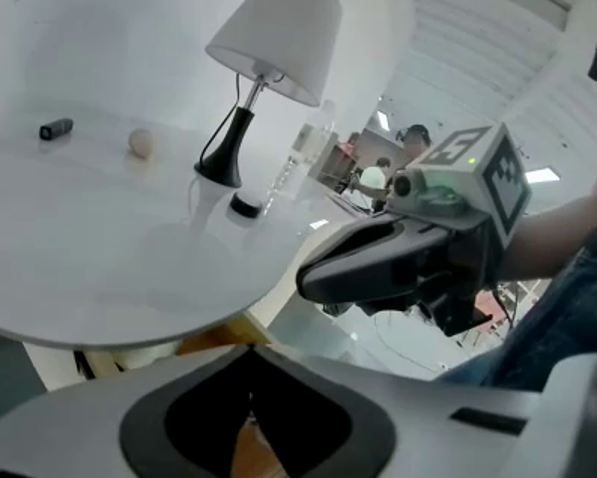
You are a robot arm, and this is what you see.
Compared with pixel <415, 86>, is pixel <188, 313> farther from the camera? Answer in JSON.
=> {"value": false}
Distance of pixel <402, 239> from the lens? Answer in millimeters. Answer in JSON.
=> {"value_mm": 150}
Let me check the distance from pixel <402, 239> to pixel <316, 130>. Answer in millimeters. Answer in JSON.
=> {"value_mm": 386}
What's farther from the viewpoint: pixel <459, 212> or pixel <316, 130>? Answer in JSON.
=> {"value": "pixel <316, 130>"}
Tell me how far into the scene pixel <172, 110> sits, measured from the camera. Answer in millimeters. Answer in JSON.
=> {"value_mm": 562}
Say the depth of pixel <423, 349>. Answer in millimeters. Answer in JSON.
=> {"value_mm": 2529}
What's the as-the-crow-flies distance from pixel <459, 212> to pixel <188, 313>? Answer in millimeters. Answer in JSON.
=> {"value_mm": 201}
